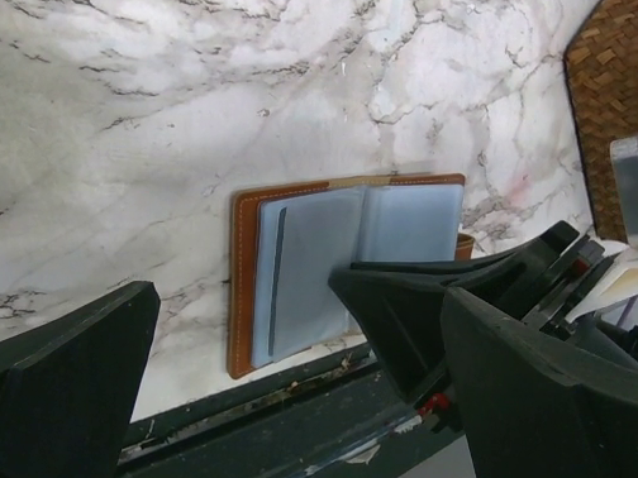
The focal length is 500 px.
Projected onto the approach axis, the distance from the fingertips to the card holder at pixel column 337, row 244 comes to 9.0 centimeters.
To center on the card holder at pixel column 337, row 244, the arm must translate right.
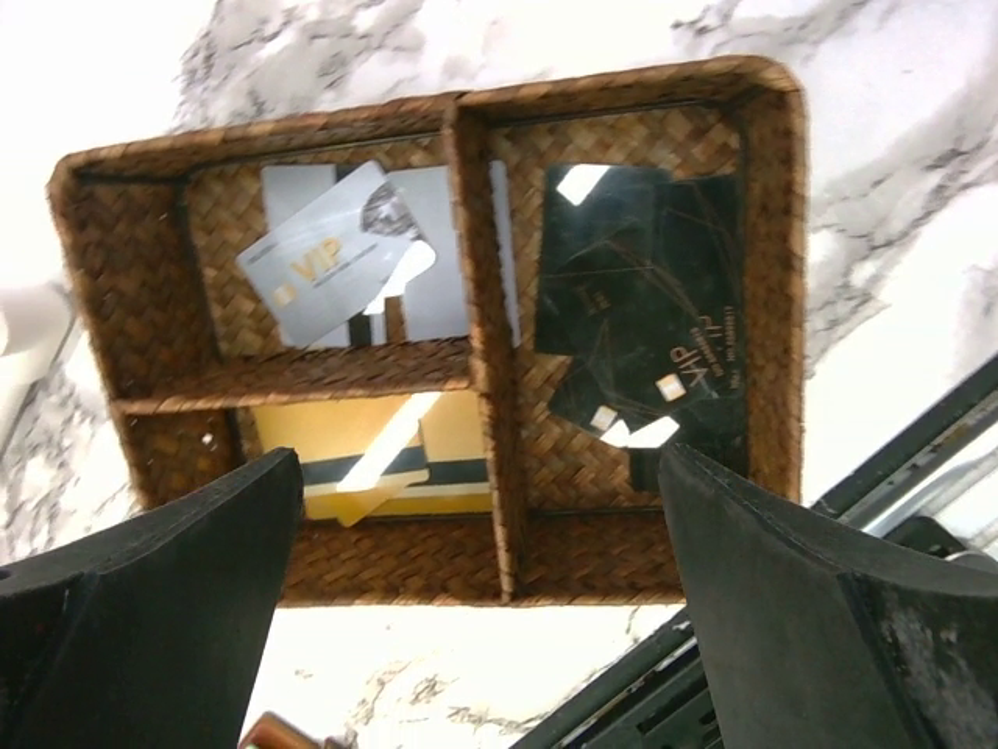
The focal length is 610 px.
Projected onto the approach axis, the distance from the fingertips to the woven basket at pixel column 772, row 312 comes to 8.4 centimeters.
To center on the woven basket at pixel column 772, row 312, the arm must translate right.
